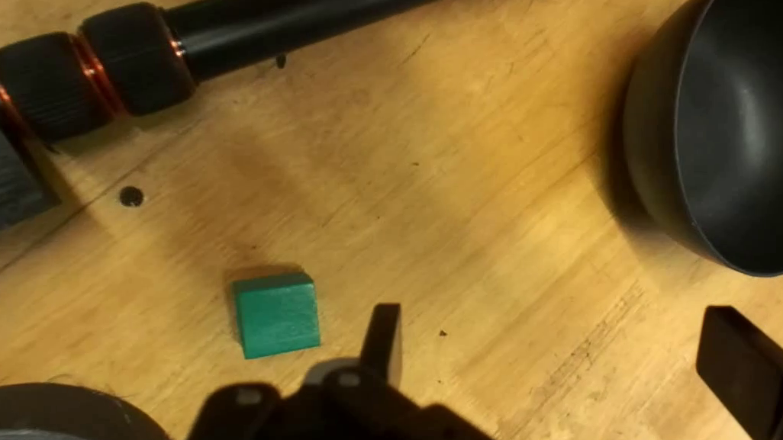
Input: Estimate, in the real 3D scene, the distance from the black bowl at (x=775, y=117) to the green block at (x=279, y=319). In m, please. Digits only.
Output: 0.332
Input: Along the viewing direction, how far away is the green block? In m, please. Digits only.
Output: 0.253
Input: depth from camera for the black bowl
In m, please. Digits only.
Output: 0.364
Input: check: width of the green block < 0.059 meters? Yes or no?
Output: Yes.
